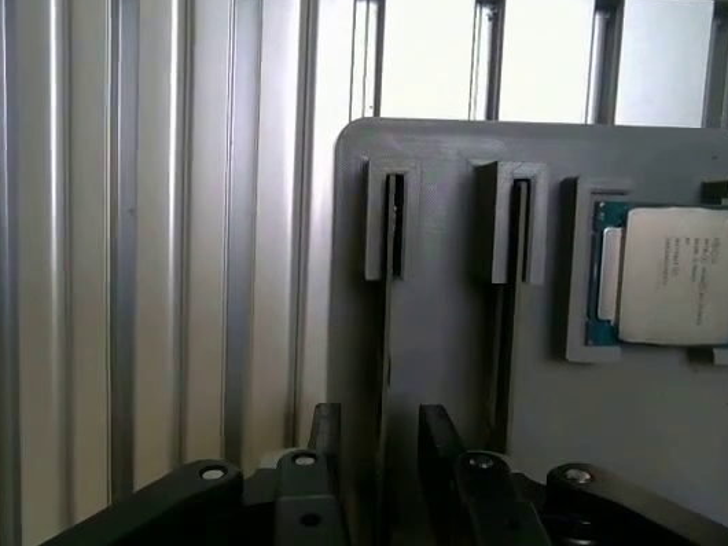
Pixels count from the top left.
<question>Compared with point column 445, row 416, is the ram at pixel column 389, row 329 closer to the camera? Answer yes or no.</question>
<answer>No.</answer>
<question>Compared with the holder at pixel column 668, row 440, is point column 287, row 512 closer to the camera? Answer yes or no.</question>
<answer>Yes.</answer>
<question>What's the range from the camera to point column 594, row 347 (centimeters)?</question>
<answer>17.3</answer>
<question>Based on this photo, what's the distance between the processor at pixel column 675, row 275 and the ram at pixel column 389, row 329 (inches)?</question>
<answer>3.5</answer>
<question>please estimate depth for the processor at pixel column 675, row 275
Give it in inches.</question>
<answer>6.6</answer>
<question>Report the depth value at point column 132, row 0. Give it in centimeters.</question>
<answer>17.4</answer>
